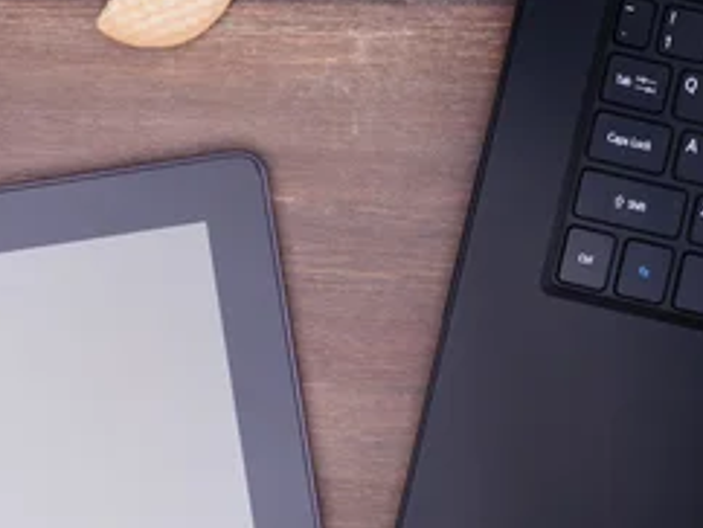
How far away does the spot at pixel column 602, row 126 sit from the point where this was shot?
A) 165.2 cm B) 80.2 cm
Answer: B
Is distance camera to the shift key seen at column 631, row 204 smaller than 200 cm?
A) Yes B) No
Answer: A
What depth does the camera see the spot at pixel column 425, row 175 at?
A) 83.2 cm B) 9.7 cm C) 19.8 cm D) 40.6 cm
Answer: A
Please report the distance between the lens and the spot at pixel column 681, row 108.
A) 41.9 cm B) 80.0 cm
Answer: B
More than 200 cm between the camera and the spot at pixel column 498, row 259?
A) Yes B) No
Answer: B
